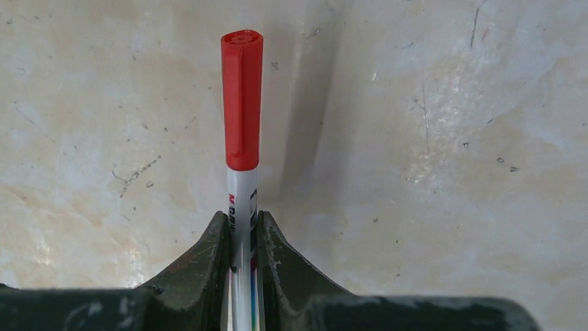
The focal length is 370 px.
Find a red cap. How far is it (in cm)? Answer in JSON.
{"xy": [242, 42], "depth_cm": 10.2}
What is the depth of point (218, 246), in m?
0.104
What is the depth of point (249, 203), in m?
0.128
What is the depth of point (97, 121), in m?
0.163
